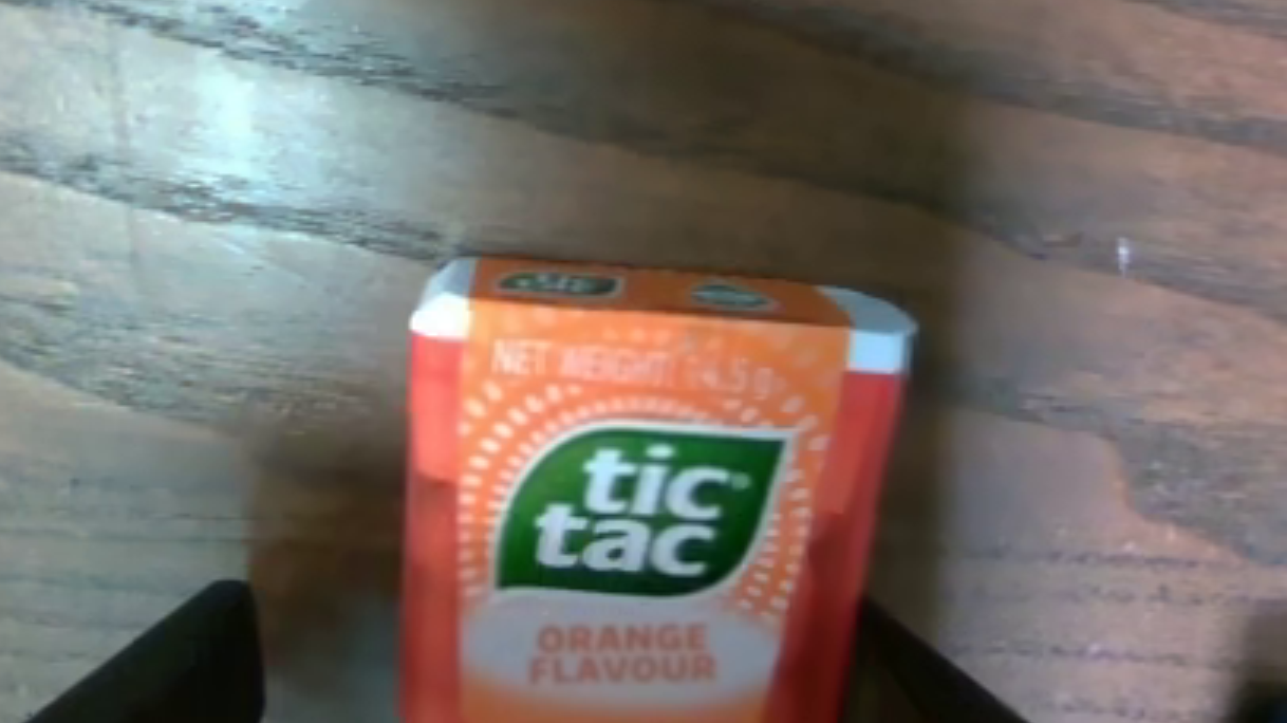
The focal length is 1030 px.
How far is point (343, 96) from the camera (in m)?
0.089
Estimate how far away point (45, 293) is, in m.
0.093
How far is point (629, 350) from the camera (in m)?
0.079
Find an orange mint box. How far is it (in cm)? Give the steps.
Pixel: (654, 410)
Edges: (407, 548), (863, 567)
Apparent span = √((863 − 407)² + (567 − 548)²) = 456 px
Actual span ≈ 3.7 cm
Depth = focal length × actual span ÷ apparent span = 1030 × 3.7 ÷ 456 = 8.4 cm
